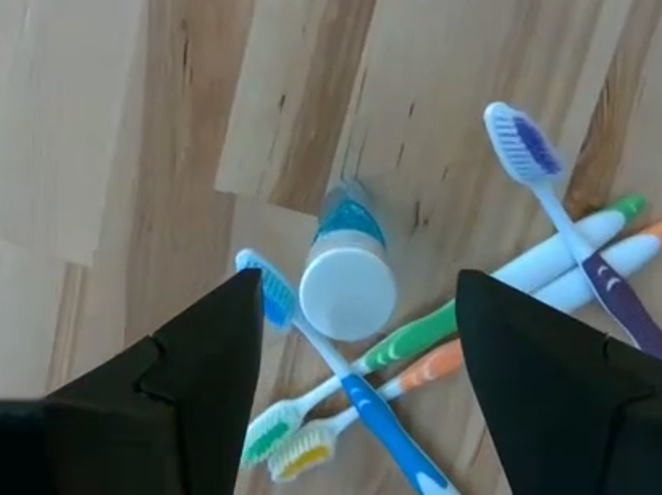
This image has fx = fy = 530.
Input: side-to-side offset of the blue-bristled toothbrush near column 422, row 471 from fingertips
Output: right: 1.6 inches
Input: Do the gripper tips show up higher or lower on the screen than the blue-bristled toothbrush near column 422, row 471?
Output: higher
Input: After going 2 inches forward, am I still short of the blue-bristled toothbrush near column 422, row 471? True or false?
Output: true
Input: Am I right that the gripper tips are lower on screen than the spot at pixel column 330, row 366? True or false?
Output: false
